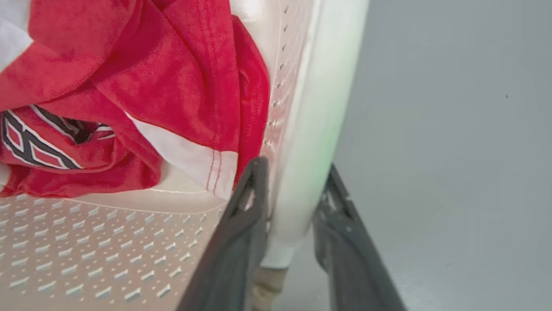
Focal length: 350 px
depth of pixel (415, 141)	13 inches
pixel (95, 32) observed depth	7 inches
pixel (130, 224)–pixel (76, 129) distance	3 inches
